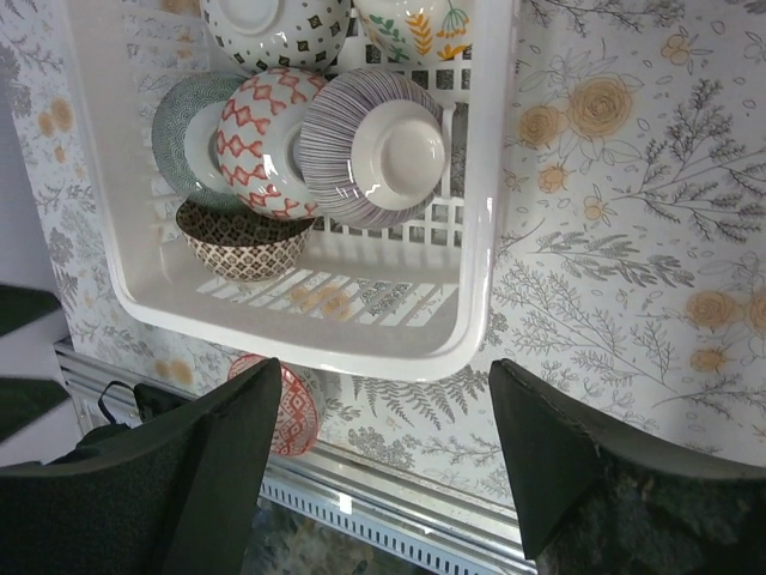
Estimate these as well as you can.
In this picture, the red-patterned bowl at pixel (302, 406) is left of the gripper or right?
Left.
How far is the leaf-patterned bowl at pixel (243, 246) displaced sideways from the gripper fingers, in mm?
109 mm to the left.
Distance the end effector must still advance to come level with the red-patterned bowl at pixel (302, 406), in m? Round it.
0.13 m.
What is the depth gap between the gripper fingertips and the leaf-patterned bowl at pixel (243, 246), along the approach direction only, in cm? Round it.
17 cm.
